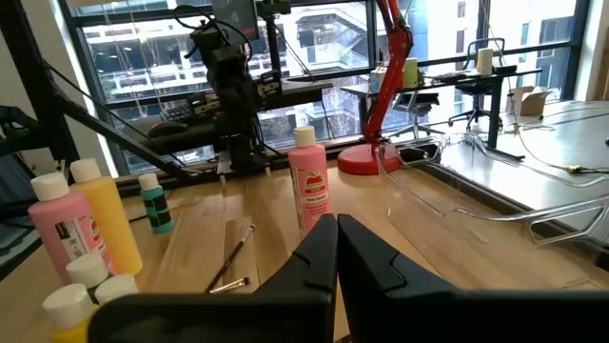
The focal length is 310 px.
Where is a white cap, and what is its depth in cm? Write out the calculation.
Position in the image: (68, 306)
Opposite edges: (60, 288), (77, 324)
Apparent span = √((77 - 60)² + (324 - 288)²) = 40 px
True span ≈ 3.2 cm
Depth = focal length × true span / apparent span = 310 × 3.2 / 40 = 24.8 cm
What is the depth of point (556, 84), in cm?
418.4
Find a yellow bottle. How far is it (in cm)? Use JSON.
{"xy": [96, 185], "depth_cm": 36.6}
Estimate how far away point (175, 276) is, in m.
0.403
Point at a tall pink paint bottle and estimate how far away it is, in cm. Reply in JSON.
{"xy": [62, 217], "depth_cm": 31.6}
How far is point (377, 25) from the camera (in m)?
3.534
